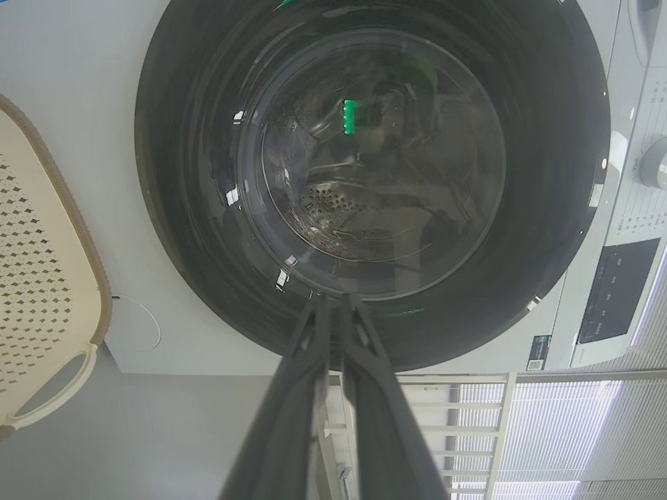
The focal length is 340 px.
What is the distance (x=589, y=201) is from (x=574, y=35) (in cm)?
15.8

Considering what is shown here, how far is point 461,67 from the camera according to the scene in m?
0.333

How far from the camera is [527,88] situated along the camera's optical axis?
31.7 centimetres

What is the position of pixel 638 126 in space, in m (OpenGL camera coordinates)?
(0.317, 0.129, -0.334)

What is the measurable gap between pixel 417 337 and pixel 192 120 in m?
0.356

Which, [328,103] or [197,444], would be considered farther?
[197,444]

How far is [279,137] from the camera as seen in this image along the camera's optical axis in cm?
38.3

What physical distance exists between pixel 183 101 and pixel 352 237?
23.1cm

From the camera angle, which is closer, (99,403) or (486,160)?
(486,160)

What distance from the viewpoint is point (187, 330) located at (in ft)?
1.691

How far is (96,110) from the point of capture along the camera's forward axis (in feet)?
1.282

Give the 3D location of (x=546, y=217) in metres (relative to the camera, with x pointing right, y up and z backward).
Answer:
(0.226, 0.035, -0.349)

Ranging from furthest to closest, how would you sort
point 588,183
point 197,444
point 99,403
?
point 197,444
point 99,403
point 588,183

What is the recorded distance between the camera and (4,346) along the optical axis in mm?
388

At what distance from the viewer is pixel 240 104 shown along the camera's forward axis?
36.0cm

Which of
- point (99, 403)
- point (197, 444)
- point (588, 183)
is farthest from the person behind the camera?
point (197, 444)

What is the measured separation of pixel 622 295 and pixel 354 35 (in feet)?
1.496

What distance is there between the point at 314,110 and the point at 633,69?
12.54 inches

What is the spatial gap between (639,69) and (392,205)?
274 millimetres

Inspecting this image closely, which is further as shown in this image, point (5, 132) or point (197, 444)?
point (197, 444)

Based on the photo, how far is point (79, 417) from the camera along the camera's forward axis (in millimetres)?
513

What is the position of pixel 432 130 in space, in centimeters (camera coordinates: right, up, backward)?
(10.6, 12.6, -36.1)

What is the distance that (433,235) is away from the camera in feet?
1.308
